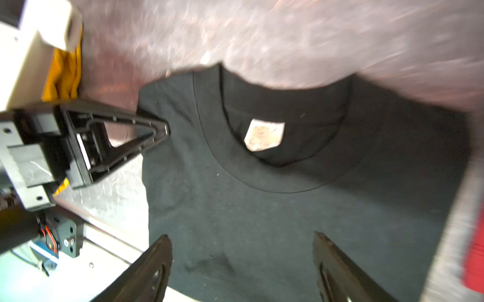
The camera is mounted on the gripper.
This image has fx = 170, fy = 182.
The straight-line distance between the gripper tips and the small white printed label is 10.2 cm.
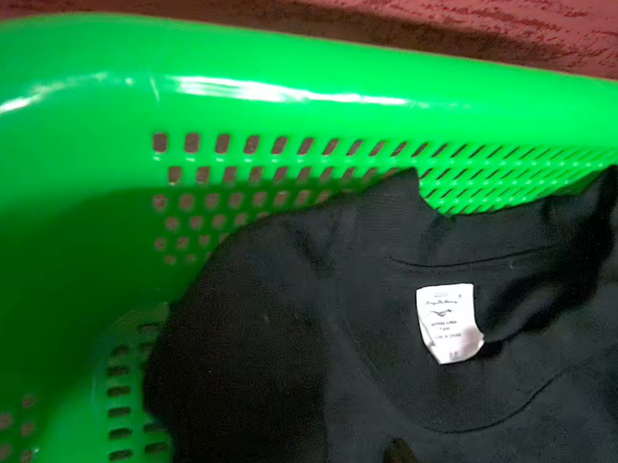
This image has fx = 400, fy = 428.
The straight-line distance between the gripper tips and the small white printed label @ <452, 337> is 10.4 cm.
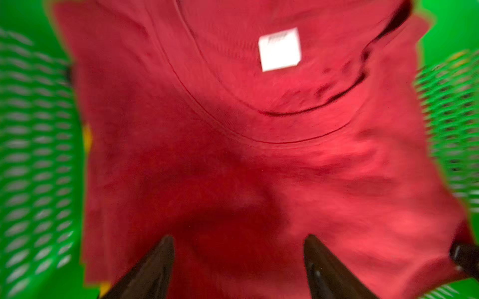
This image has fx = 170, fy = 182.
The straight-line distance between the gripper tips and the small white printed label is 12.0 cm.
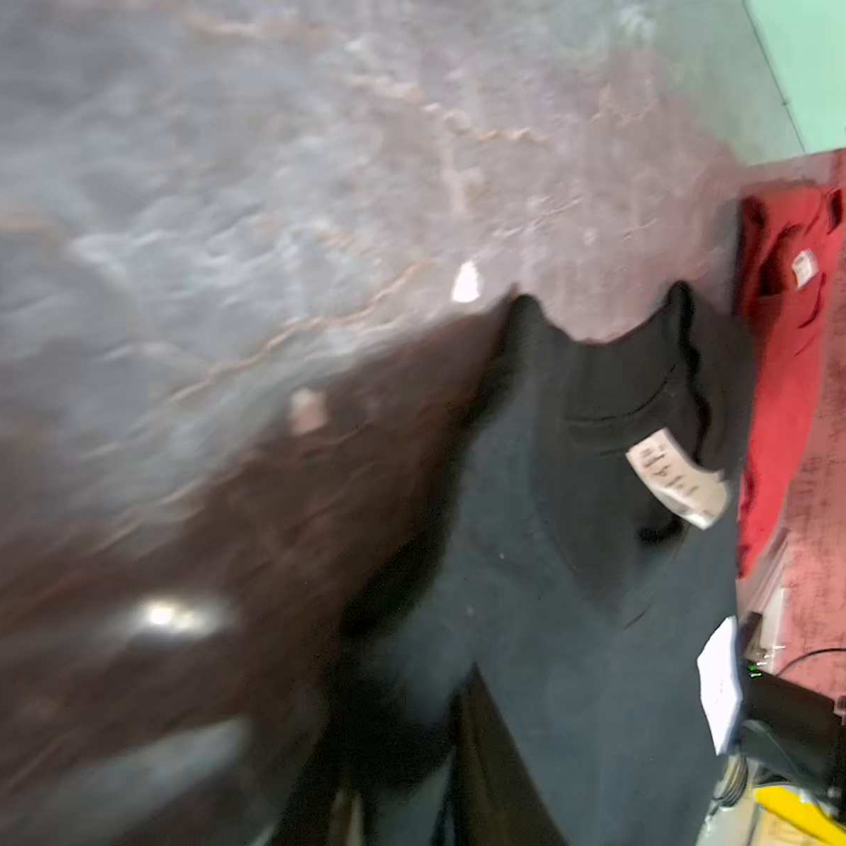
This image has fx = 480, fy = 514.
The straight-line distance between the gripper tips and the small white printed label @ <689, 488> is 14.5 cm.
